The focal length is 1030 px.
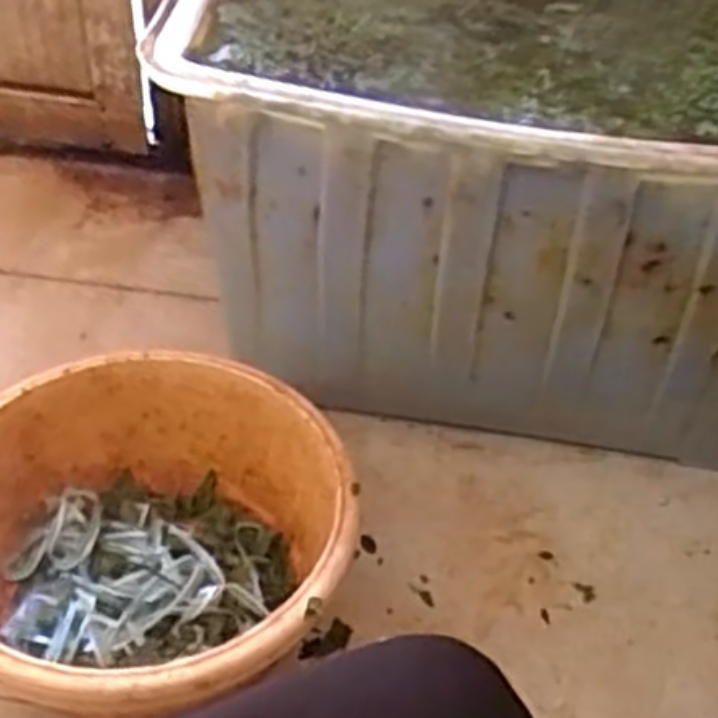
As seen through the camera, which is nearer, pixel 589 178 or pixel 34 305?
pixel 589 178

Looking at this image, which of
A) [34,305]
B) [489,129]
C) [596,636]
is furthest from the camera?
[34,305]

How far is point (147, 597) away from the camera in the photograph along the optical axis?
100.0cm

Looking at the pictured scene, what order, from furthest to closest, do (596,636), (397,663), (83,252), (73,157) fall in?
(73,157) > (83,252) > (596,636) > (397,663)

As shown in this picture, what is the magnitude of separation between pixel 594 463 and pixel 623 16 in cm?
51.4

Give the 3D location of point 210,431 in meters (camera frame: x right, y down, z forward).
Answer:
(-0.162, 0.080, 1.130)

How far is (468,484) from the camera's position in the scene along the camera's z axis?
1.205m

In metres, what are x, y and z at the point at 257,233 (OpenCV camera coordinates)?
(-0.105, -0.130, 1.082)

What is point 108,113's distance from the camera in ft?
5.462

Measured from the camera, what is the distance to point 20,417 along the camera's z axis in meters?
1.043

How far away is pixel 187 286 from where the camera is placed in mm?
1476

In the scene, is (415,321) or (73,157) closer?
(415,321)

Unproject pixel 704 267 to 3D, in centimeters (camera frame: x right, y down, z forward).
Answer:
(33.6, -8.9, 100.4)

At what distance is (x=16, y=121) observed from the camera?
1.710 meters

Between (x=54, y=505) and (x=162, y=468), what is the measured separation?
13.1 centimetres

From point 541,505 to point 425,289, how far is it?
0.305m

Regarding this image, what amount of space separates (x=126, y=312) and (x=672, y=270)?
0.763m

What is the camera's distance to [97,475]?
1132mm

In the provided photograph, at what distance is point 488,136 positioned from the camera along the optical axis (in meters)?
0.897

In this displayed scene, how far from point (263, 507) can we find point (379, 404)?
0.213m

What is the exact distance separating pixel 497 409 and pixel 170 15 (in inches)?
22.01

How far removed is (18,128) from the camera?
171.7 cm

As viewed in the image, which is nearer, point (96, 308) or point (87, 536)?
point (87, 536)
